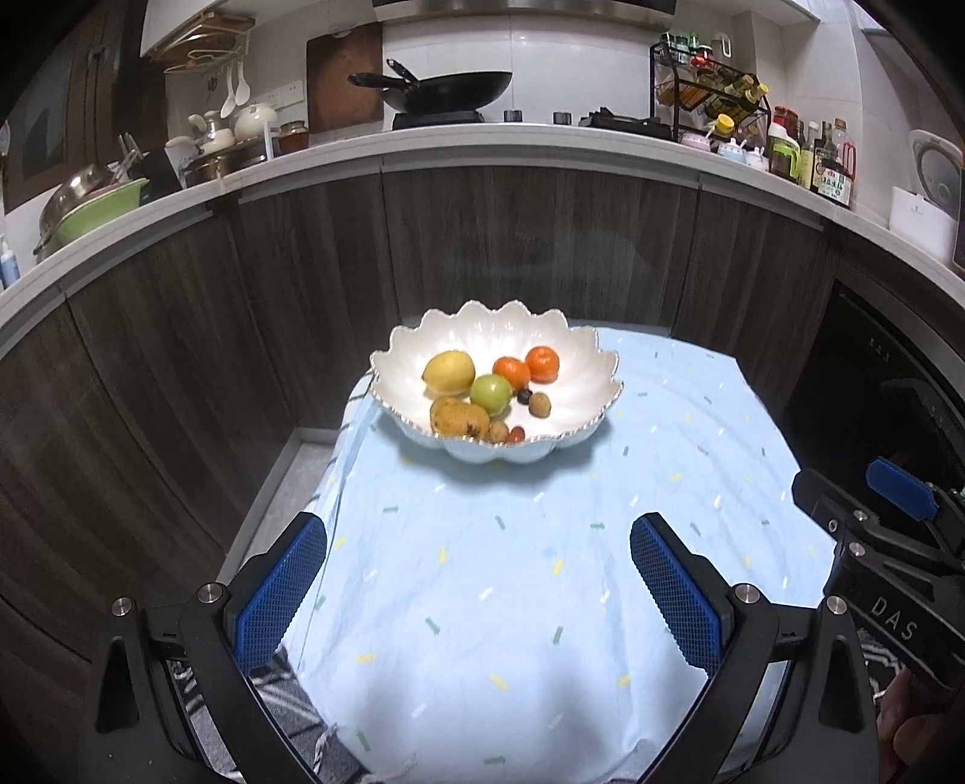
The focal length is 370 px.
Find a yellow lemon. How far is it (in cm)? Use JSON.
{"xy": [448, 374], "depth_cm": 41.9}
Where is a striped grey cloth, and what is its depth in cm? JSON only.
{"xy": [289, 695], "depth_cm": 18.7}
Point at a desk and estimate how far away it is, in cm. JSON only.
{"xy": [542, 602], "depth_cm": 26.1}
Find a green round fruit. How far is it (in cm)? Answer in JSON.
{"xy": [490, 394], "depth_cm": 39.6}
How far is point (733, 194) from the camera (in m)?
0.488
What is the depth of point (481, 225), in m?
0.613
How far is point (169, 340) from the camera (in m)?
0.503
